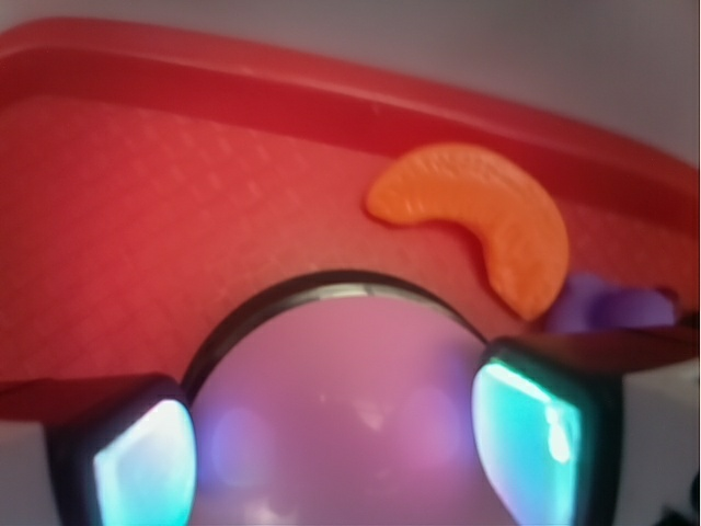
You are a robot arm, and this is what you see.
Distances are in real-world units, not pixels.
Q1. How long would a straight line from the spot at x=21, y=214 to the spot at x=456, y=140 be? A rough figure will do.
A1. Roughly 12 cm.

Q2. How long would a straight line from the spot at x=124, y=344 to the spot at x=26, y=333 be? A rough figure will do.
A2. Roughly 3 cm.

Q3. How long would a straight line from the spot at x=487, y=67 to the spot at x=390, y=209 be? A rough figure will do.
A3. Roughly 5 cm.

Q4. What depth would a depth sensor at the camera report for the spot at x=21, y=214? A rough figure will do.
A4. Roughly 9 cm.

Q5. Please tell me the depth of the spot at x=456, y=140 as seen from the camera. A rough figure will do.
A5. Roughly 10 cm.

